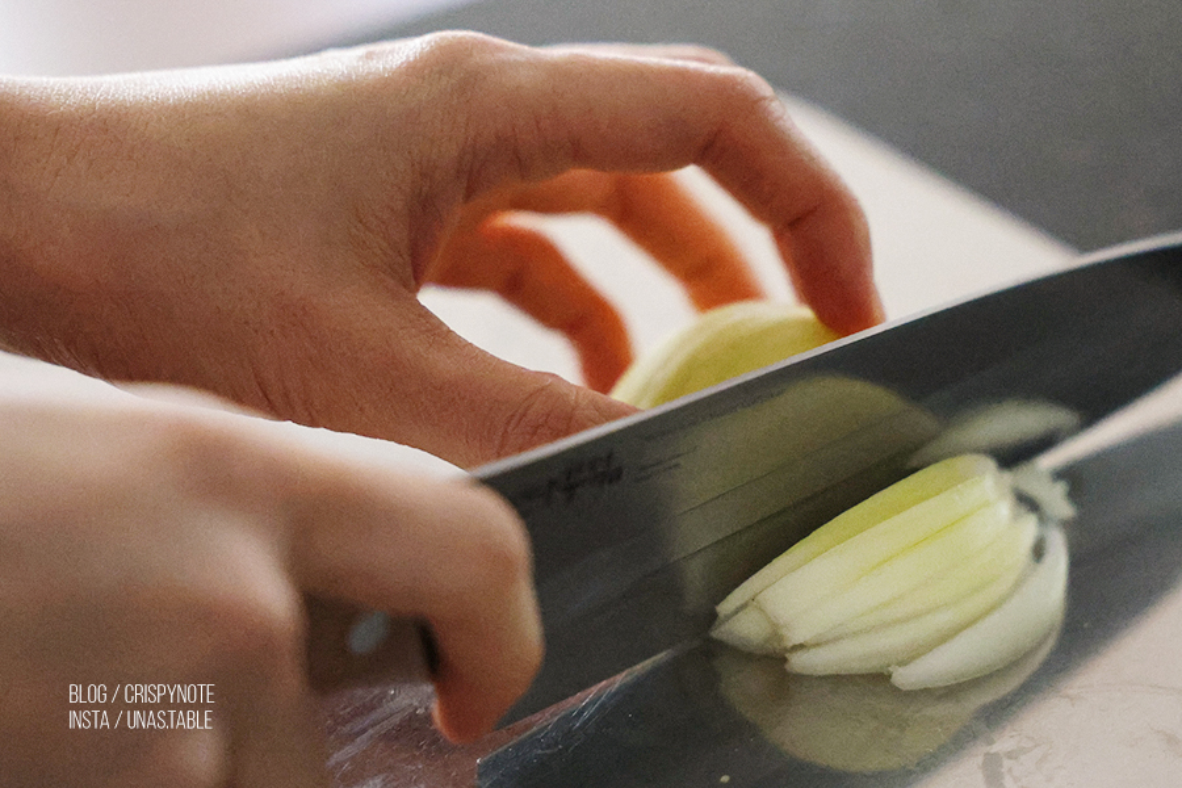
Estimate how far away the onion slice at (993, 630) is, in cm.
31.1
